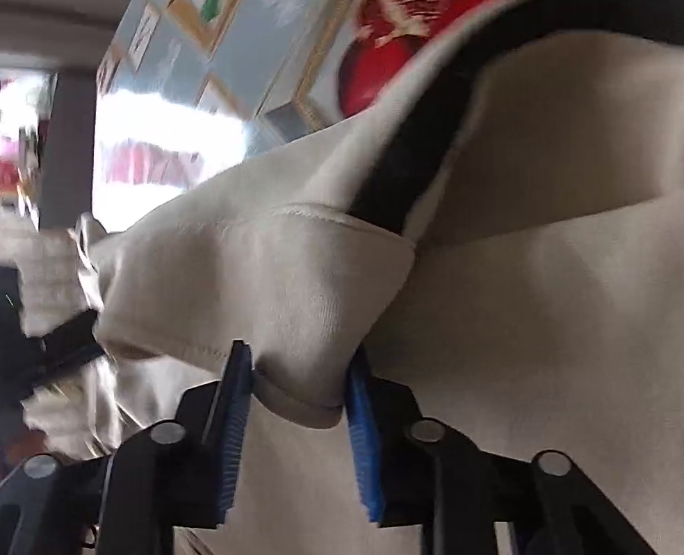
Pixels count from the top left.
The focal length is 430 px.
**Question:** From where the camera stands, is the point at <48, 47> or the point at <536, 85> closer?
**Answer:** The point at <536, 85>, by the look of it.

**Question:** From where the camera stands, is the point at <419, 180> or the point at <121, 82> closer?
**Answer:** The point at <419, 180>, by the look of it.

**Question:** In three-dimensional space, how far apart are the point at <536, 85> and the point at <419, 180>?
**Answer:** Estimated: 0.041 m.

